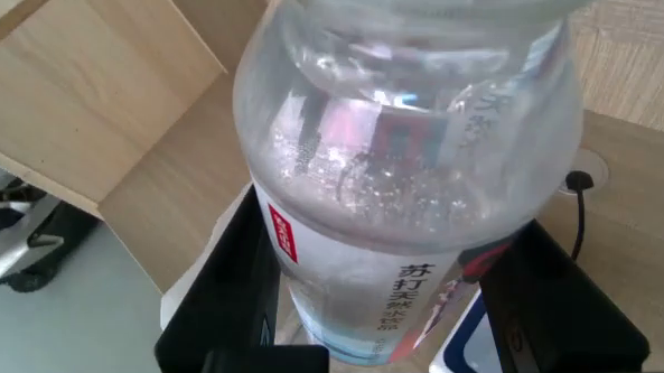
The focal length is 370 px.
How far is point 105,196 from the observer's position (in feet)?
2.073

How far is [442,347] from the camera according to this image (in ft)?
0.965

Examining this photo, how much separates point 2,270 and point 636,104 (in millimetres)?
1985

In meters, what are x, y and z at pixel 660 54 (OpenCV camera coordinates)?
(0.281, -0.113, 0.306)

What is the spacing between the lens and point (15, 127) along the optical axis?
50.9 cm

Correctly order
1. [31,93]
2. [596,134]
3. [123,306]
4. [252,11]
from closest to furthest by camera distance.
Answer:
[596,134] < [31,93] < [252,11] < [123,306]

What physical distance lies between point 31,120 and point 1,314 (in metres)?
1.604

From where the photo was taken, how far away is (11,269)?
4.827 ft

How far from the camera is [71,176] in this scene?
1.921ft

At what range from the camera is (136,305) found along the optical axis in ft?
4.636

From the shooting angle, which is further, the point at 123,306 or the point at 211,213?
the point at 123,306

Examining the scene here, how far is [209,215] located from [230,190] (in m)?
0.045

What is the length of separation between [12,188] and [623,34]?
207.6cm

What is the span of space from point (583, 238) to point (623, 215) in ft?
0.143

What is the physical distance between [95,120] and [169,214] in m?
0.193

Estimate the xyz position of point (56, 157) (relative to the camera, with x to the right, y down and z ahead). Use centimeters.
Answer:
(-41.9, -4.4, 56.0)

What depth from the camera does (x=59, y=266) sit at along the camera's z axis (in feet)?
5.334

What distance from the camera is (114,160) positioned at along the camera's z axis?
2.044 feet

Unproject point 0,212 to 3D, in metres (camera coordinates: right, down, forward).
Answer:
(-1.408, 0.110, 1.567)

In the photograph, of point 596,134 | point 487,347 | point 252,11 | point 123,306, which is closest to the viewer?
point 487,347

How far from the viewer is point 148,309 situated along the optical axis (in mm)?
1389

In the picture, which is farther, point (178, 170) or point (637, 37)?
point (178, 170)

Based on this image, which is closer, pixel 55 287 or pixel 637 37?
pixel 637 37
